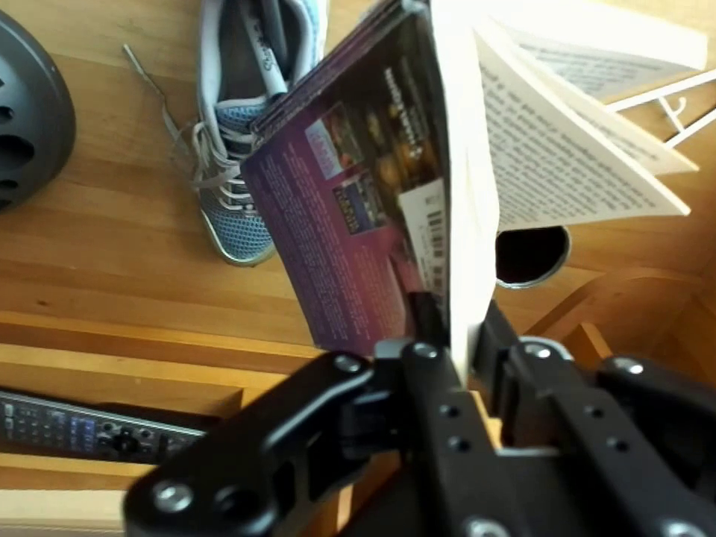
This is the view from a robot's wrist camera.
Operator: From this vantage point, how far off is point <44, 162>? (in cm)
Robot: 41.9cm
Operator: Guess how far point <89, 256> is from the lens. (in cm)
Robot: 53.1cm
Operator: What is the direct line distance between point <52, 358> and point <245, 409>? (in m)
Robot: 0.394m
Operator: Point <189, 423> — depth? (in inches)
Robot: 17.5in
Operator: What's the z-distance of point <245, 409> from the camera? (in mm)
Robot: 105mm
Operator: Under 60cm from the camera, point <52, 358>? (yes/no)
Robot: yes
